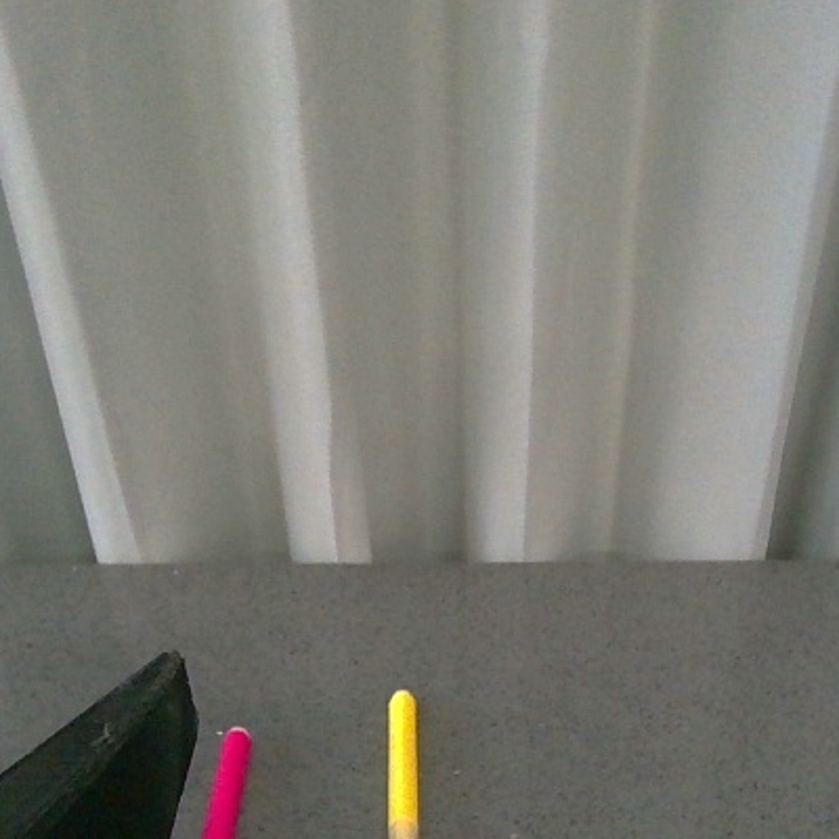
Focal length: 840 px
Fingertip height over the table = 0.29 metres.
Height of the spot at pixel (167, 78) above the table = 0.35 metres.
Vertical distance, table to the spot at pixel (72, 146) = 0.31 metres.
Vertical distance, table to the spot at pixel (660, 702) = 0.00 metres.
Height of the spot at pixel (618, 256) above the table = 0.23 metres.
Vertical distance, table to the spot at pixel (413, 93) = 0.34 metres.
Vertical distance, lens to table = 0.35 metres.
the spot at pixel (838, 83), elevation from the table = 0.34 metres.
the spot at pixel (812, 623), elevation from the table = 0.00 metres.
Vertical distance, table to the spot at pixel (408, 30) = 0.37 metres.
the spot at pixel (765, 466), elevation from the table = 0.08 metres.
